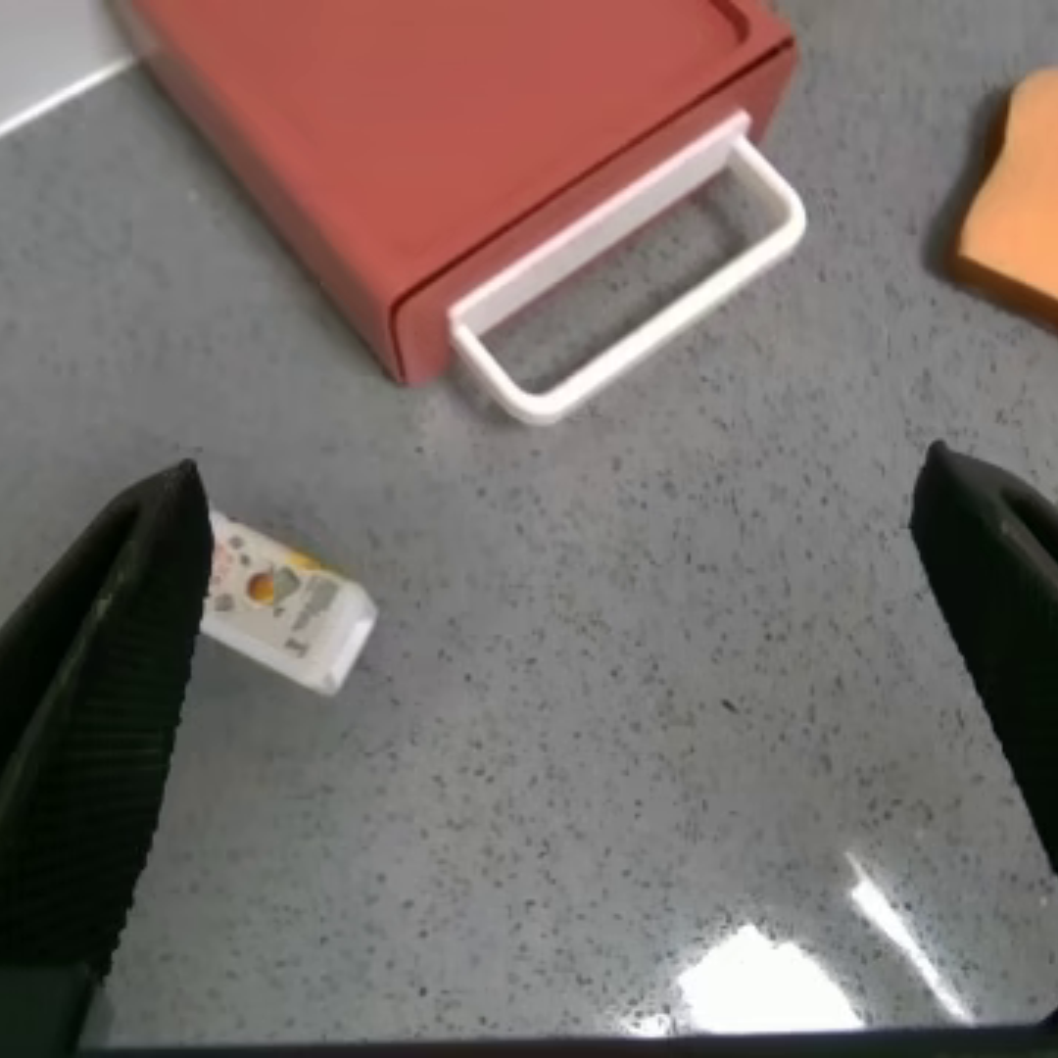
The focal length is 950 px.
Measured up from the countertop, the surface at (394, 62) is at 72 millimetres.
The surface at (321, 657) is 41 millimetres above the countertop.
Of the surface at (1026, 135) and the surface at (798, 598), the surface at (1026, 135) is higher.
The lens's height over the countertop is 379 millimetres.
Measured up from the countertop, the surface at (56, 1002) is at 315 millimetres.
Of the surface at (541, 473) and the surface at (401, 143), the surface at (541, 473) is lower.
